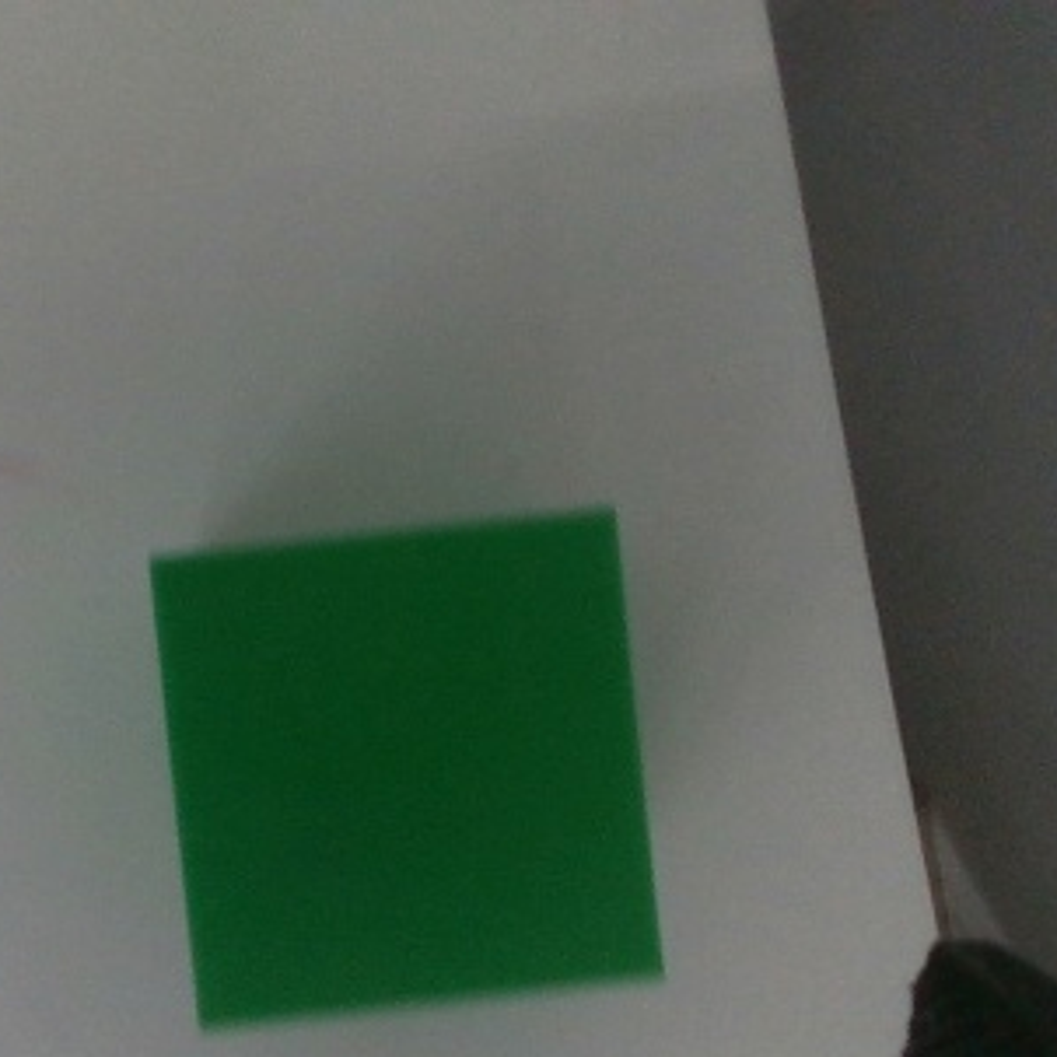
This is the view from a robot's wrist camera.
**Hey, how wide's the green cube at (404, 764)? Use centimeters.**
4.7

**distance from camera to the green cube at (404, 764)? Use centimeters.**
16.1

